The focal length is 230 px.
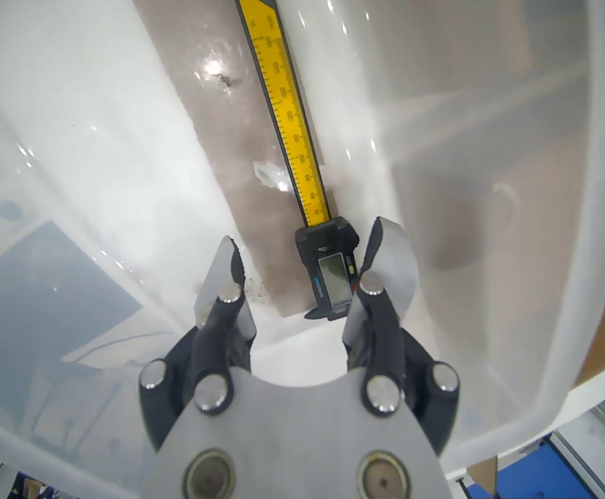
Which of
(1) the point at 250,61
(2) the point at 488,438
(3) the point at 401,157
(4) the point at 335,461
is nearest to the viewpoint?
(4) the point at 335,461

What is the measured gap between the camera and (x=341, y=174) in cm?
12.4

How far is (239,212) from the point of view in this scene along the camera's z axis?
5.07 inches

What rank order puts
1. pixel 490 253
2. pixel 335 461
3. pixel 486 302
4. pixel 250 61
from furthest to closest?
pixel 486 302, pixel 490 253, pixel 250 61, pixel 335 461

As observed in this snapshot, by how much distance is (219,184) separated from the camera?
12.1 centimetres

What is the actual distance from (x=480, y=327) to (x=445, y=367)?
18.0 cm

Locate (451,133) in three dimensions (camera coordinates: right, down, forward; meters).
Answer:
(0.081, -0.058, 0.121)

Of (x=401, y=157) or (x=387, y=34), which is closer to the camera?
(x=387, y=34)

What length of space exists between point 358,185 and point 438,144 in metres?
0.049

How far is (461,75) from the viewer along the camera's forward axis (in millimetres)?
109

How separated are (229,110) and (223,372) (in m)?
0.108

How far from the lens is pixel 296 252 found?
14.4cm

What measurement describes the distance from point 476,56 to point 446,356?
0.238m

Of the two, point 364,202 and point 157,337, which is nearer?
point 364,202

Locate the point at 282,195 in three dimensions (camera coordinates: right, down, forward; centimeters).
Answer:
(-1.1, -2.4, 12.6)

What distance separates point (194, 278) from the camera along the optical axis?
14.5cm

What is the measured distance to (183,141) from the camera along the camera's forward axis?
11.0cm

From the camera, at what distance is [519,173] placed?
0.137 m

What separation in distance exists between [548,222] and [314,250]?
7.04 inches

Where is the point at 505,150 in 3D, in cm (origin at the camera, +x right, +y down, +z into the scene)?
(12.1, -5.3, 12.9)

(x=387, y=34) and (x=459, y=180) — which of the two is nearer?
(x=387, y=34)

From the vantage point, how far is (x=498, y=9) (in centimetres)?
9.6

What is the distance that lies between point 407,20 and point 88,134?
16.0 centimetres
